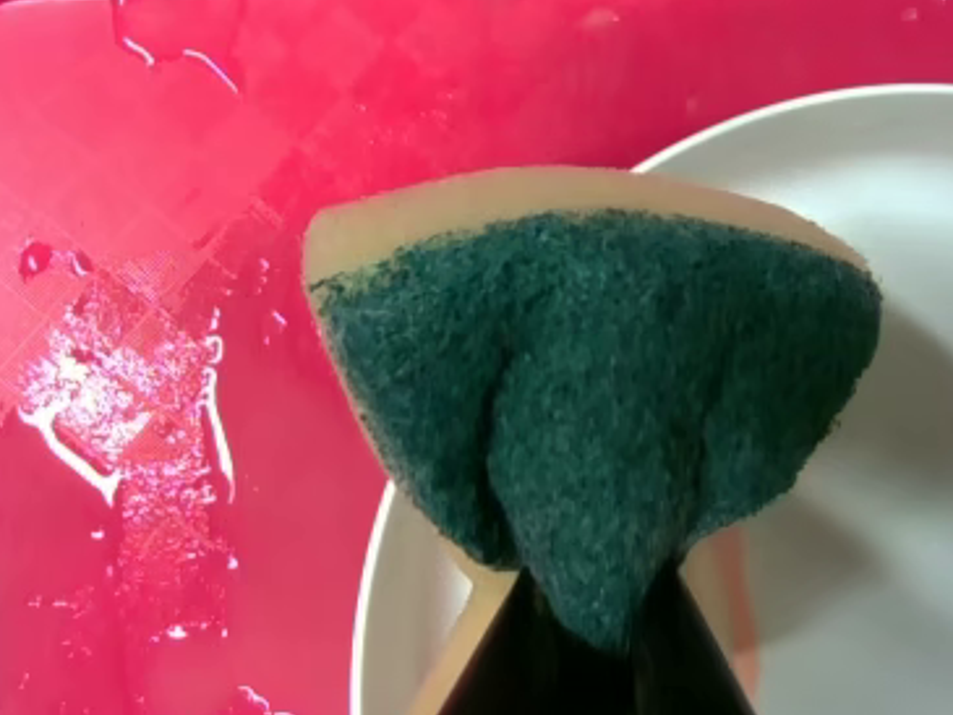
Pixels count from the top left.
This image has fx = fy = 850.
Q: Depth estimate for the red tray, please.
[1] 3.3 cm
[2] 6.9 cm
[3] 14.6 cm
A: 3
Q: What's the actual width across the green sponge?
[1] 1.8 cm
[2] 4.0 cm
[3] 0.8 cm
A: 2
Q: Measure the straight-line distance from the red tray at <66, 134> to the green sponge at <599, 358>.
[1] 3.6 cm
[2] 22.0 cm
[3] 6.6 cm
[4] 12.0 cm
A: 4
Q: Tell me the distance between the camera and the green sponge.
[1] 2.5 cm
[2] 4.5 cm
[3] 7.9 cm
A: 3
